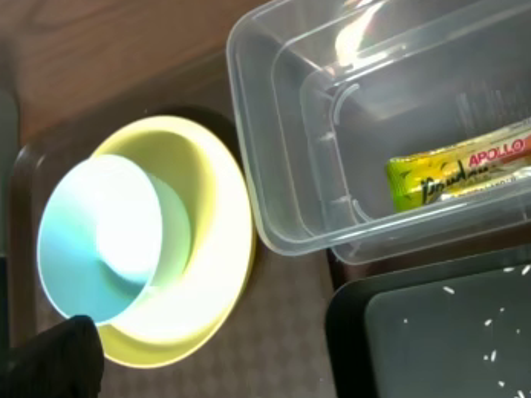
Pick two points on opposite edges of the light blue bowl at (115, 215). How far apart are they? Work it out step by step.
True span ≈ 11.8 cm
Edge pixels: (41, 284), (171, 190)
Span in pixels = √((171 − 41)² + (284 − 190)²) = 160 px
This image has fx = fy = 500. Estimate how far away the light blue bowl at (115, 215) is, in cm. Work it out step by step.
Depth = focal length × true span ÷ span in pixels = 500 × 11.8 ÷ 160 = 36.9 cm
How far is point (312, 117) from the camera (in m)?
0.33
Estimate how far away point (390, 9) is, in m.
0.28
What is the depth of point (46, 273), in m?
0.36
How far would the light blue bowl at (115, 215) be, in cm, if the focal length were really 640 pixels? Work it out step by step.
Depth = focal length × true span ÷ span in pixels = 640 × 11.8 ÷ 160 = 47.2 cm
